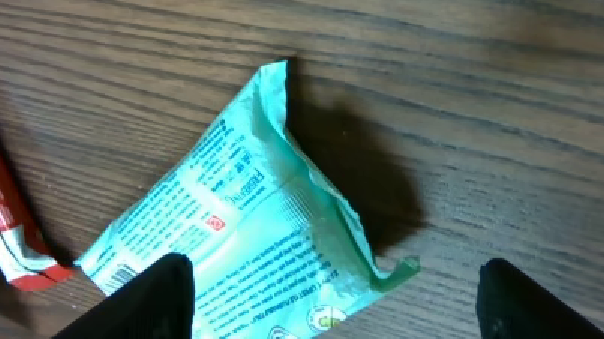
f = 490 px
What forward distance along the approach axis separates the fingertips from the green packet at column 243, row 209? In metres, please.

About 0.047 metres.

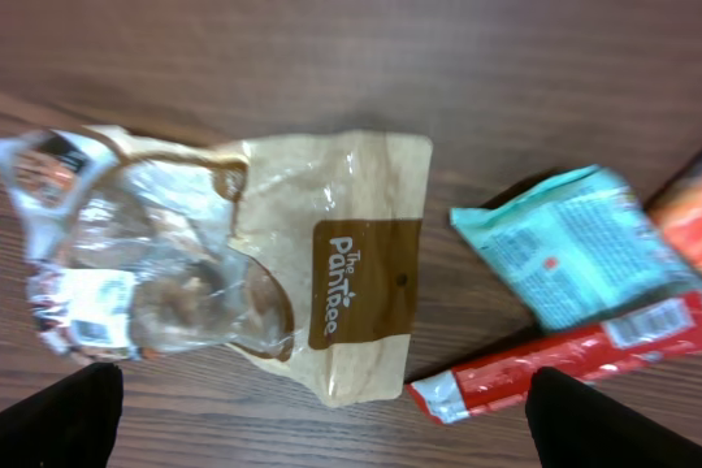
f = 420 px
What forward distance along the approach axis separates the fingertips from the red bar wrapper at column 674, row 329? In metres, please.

About 0.089 metres.

